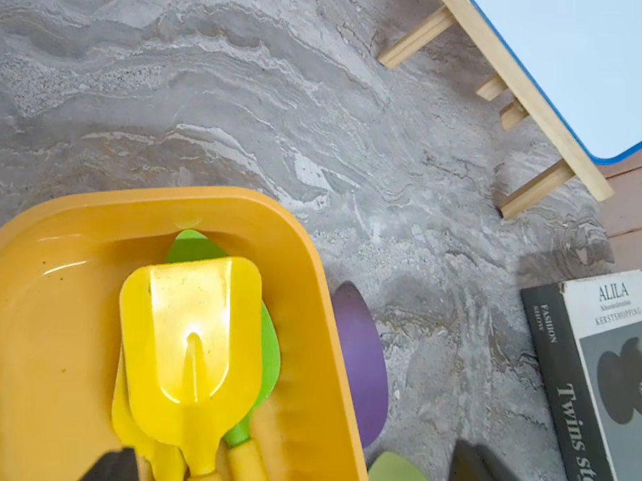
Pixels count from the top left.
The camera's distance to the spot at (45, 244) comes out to 8 inches.
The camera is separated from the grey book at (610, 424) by 17 inches.
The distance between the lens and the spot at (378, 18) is 17 inches.
